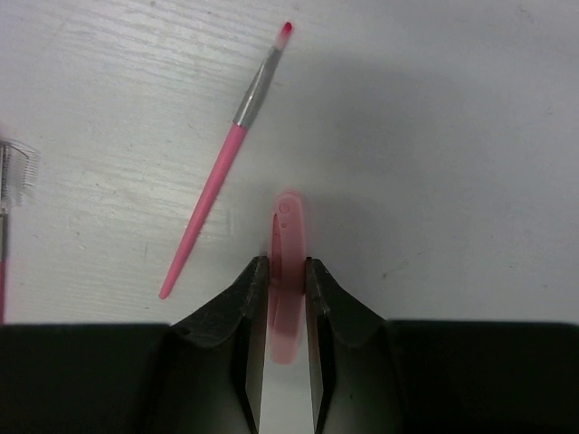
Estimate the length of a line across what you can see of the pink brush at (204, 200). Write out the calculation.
Physical span ≈ 12.0 cm
Edges: (159, 297), (289, 23)
Span in the image = sqrt((289 - 159)^2 + (297 - 23)^2) = 303 px
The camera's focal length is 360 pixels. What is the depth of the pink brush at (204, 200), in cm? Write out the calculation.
Depth = focal length * physical span / span in the image = 360 * 12.0 / 303 = 14.3 cm
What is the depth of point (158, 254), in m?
0.148
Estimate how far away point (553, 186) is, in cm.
14.5
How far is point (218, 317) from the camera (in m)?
0.084
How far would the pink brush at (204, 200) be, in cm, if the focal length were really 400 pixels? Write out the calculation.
Depth = focal length * physical span / span in the image = 400 * 12.0 / 303 = 15.8 cm
